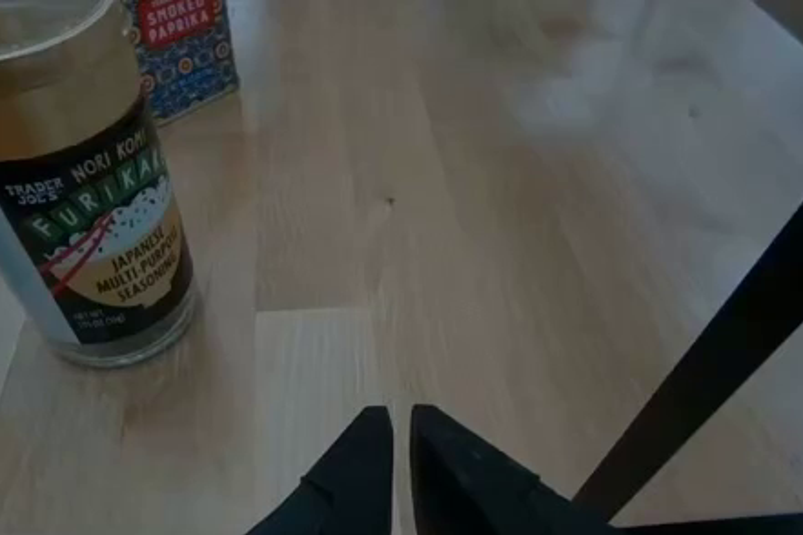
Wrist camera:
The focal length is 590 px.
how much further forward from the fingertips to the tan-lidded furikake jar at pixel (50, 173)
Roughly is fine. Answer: 6 centimetres
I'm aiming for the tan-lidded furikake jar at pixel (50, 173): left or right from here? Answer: left
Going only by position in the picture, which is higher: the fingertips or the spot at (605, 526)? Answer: the fingertips
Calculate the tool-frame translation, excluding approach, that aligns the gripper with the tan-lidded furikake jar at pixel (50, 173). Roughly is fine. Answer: 9 centimetres to the left, 4 centimetres up
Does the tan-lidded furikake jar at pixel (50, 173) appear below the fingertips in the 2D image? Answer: no
